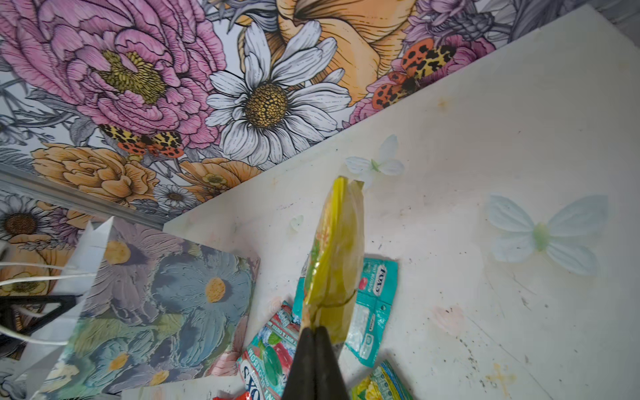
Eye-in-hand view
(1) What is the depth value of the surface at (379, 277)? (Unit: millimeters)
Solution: Somewhere near 320 millimeters.
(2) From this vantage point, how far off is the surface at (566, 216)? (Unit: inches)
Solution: I'd say 10.0 inches.
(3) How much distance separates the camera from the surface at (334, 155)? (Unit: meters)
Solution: The depth is 0.476 meters.
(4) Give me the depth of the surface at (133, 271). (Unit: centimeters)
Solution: Somewhere near 27.2 centimeters.
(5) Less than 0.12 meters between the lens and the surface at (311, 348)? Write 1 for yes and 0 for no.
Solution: 1
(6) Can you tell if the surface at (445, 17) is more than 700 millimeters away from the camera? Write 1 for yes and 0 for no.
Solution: 0
